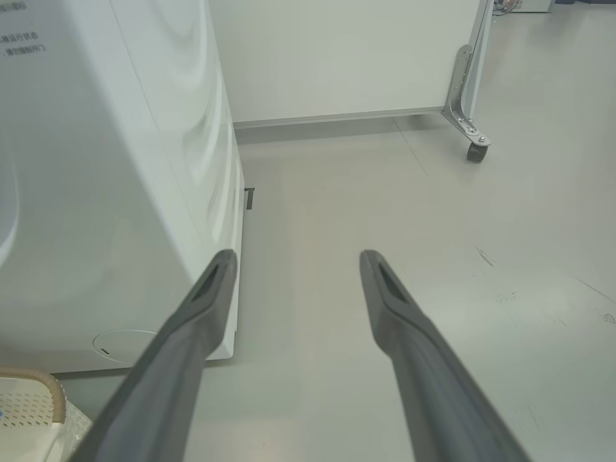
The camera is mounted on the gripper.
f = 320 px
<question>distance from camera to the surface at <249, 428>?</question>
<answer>373 mm.</answer>
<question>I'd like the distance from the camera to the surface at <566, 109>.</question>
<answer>1063 mm.</answer>
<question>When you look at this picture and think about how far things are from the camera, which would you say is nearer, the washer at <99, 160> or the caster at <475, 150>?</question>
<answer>The washer.</answer>
